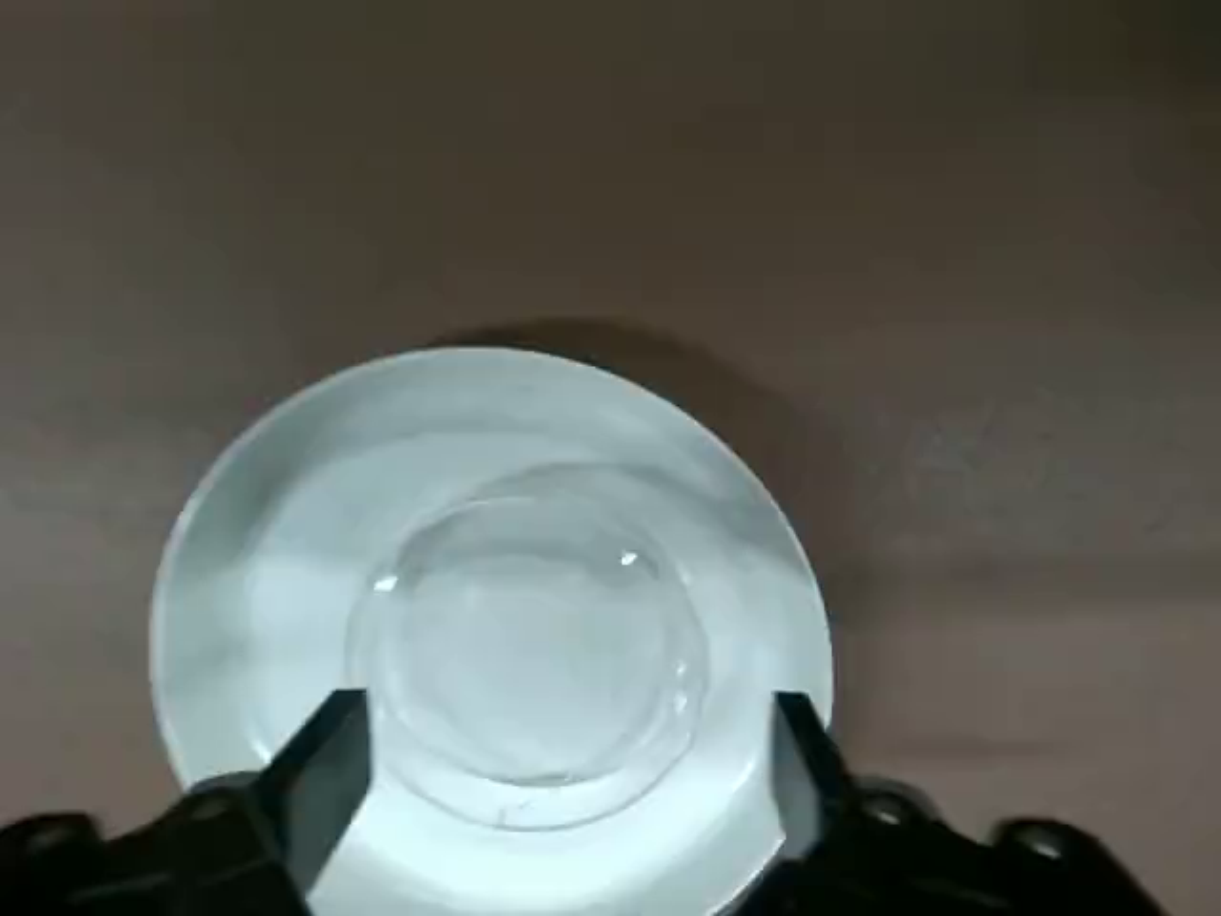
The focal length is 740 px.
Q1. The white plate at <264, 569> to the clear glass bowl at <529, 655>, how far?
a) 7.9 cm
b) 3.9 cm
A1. a) 7.9 cm

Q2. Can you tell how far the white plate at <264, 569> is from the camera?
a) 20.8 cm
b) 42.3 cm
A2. a) 20.8 cm

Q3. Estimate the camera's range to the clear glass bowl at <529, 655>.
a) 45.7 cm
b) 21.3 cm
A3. b) 21.3 cm

